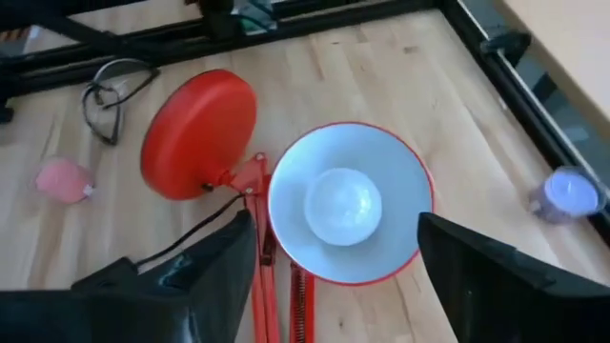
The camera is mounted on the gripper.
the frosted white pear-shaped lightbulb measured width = 2.3 inches
